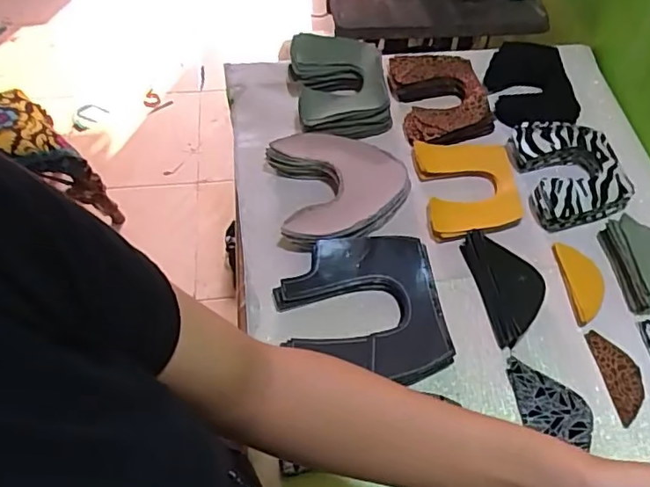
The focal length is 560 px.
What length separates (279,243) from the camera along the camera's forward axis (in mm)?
720

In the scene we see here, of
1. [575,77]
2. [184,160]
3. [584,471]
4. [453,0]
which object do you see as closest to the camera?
[584,471]

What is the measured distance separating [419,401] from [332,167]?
17.16 inches

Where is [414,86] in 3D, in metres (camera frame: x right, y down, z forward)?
(0.140, -0.245, 0.869)

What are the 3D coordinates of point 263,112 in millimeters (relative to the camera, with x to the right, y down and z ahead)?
(-93, -199, 863)

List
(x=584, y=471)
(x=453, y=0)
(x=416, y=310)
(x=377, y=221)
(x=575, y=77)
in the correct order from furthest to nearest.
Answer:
1. (x=453, y=0)
2. (x=575, y=77)
3. (x=377, y=221)
4. (x=416, y=310)
5. (x=584, y=471)

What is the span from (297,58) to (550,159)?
0.40 m

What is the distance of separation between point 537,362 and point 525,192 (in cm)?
28.1

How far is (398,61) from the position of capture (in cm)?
86.5

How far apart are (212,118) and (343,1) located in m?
0.94

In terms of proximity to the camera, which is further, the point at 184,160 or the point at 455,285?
the point at 184,160

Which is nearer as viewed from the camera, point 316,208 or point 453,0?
point 316,208

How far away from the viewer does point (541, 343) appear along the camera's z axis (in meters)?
0.64

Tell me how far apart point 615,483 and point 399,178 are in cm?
47.8

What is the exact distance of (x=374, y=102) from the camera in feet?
2.60

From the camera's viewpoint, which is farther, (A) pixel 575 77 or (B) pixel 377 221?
(A) pixel 575 77

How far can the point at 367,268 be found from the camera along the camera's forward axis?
66.6 cm

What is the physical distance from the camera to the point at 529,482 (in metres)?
0.31

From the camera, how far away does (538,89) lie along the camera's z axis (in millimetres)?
871

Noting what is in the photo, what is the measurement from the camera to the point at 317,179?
0.78m

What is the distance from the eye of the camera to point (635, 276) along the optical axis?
0.66 metres

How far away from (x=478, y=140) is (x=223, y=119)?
1231 millimetres

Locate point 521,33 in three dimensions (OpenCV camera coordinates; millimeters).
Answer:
(361, -387, 1013)
